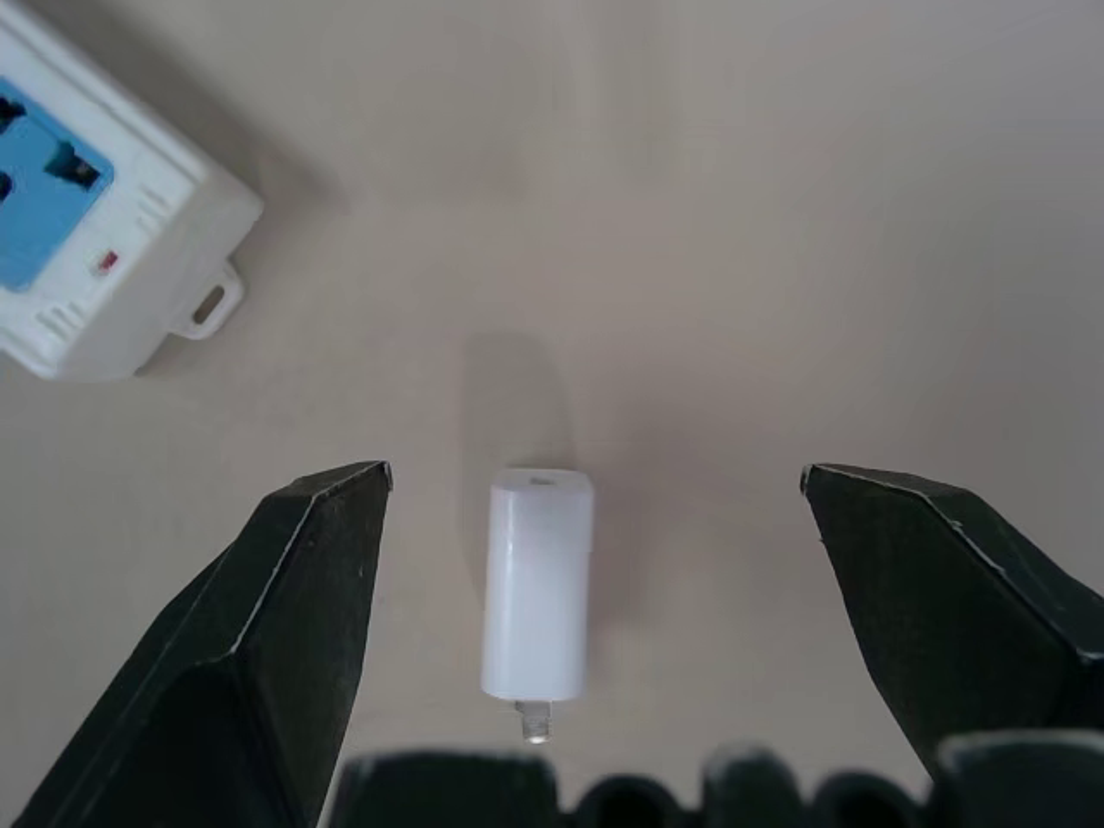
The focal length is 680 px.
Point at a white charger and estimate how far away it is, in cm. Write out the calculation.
Location: (542, 508)
Opposite edges: (487, 603), (587, 608)
Size in pixels = √((587 - 487)² + (608 - 603)²) = 100 px
Real size ≈ 2.4 cm
Distance = focal length · real size / size in pixels = 680 · 2.4 / 100 = 16.3 cm
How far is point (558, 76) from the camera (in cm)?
17.8
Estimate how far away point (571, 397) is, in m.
0.185
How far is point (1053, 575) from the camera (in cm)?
6.5
